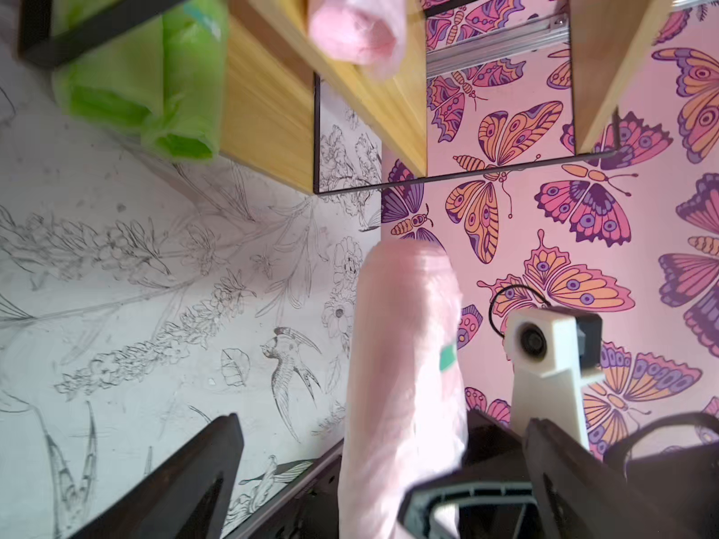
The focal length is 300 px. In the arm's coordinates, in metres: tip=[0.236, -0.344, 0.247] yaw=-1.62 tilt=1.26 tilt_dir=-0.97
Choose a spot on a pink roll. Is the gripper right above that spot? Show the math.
Pink roll: pixel (406, 435)
Going straight down, the gripper lands at: (27, 376)
Gap right in the image ≈ 0.025 m
Gap up in the image ≈ -0.009 m
Image right, in the arm's axes = (cos(yaw), sin(yaw)) = (cos(-1.62), sin(-1.62)) = (-0.049, -0.999)
Image up, in the arm's axes = (-sin(yaw), cos(yaw)) = (0.999, -0.049)
Move = gap right × image right + gap up × image up = 0.025 × (-0.049, -0.999) + (-0.009) × (0.999, -0.049) = (-0.010, -0.025) m
Goal = tip + move = (0.236, -0.344) + (-0.010, -0.025) = (0.226, -0.369) m
Distance to move = √((-0.010)² + (-0.025)²) = 0.027 m
Lined up (within 0.02 m)? 0.027 ≥ 0.02, so no
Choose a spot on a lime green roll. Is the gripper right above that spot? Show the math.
Lime green roll: pixel (182, 133)
Going straight down, the gripper lands at: (27, 376)
Gap right in the image ≈ 0.038 m
Gap up in the image ≈ 0.155 m
Image right, in the arm's axes = (cos(yaw), sin(yaw)) = (cos(-1.62), sin(-1.62)) = (-0.049, -0.999)
Image up, in the arm's axes = (-sin(yaw), cos(yaw)) = (0.999, -0.049)
Move = gap right × image right + gap up × image up = 0.038 × (-0.049, -0.999) + 0.155 × (0.999, -0.049) = (0.153, -0.046) m
Goal = tip + move = (0.236, -0.344) + (0.153, -0.046) = (0.389, -0.390) m
Distance to move = √(0.153² + (-0.046)²) = 0.160 m
Lined up (within 0.02 m)? 0.160 ≥ 0.02, so no
